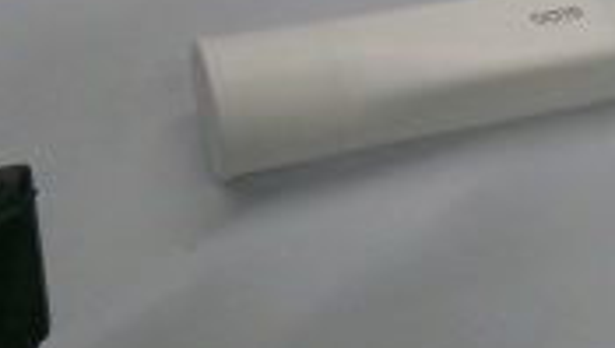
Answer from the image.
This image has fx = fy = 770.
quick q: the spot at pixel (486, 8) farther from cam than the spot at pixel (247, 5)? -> No.
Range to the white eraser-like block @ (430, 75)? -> Approx. 13.4 cm.
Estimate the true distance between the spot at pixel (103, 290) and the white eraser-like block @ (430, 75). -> Approx. 6.7 cm.
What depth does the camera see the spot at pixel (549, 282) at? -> Approx. 13.8 cm.
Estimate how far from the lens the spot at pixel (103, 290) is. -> Approx. 13.1 cm.
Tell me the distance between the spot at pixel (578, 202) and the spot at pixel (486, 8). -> Approx. 4.1 cm.
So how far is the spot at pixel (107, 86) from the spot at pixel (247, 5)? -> Approx. 3.5 cm.
